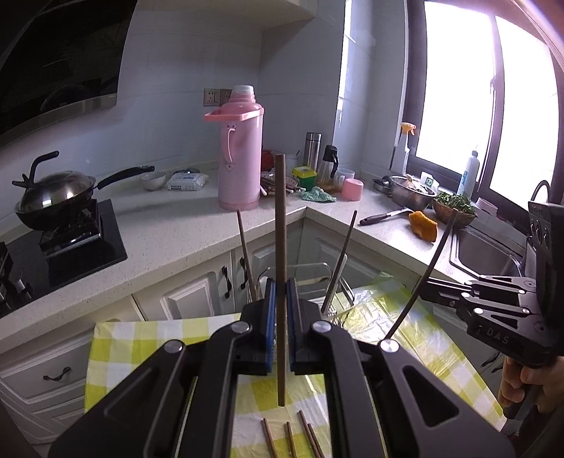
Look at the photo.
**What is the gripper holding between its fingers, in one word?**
Chopstick

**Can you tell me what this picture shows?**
A black two-fingered gripper works over a checkered cloth in a kitchen with a wok on a stove, a pink thermos on the counter and a sink by the window.

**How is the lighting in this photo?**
The window is blown out to bright white, while the rest of the room is dimmer but still clear.

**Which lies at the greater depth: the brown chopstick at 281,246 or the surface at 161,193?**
The surface at 161,193.

